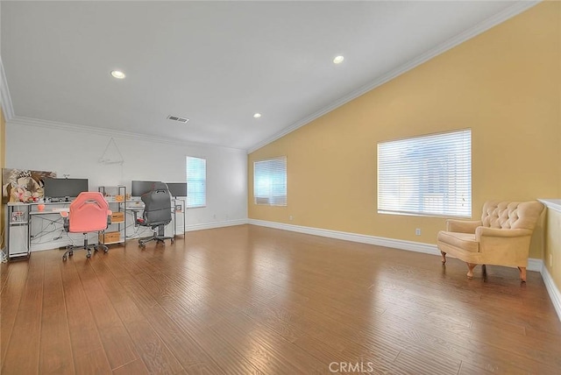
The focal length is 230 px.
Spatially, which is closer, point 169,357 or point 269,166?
point 169,357

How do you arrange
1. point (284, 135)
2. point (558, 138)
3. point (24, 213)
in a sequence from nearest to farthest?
point (558, 138) < point (24, 213) < point (284, 135)

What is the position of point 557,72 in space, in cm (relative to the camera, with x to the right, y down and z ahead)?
(375, -156, 318)

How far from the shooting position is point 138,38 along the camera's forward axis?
9.60 feet

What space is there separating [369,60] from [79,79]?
4.67 meters

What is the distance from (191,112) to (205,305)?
4036mm

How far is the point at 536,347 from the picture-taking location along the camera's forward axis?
1.69 m

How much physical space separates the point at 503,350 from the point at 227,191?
22.3 feet

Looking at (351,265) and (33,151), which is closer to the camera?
(351,265)

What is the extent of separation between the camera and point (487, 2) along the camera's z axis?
329 centimetres

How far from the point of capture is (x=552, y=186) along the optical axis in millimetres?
3193

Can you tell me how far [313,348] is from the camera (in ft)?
5.51

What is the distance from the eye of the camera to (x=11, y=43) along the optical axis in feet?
9.18

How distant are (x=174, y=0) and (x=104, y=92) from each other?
2369mm

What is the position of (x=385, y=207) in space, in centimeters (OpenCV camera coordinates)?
(213, 40, 478)

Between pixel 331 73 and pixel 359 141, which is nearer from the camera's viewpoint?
pixel 331 73

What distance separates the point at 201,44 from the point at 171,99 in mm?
1595

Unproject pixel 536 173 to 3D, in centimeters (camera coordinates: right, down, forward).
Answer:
(360, -19, 329)

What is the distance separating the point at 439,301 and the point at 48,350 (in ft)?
11.0

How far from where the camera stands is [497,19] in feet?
11.7

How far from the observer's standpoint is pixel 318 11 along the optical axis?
2.94 metres

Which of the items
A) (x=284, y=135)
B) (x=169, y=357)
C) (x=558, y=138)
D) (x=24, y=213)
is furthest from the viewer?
(x=284, y=135)

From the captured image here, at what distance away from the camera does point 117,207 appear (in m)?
5.34
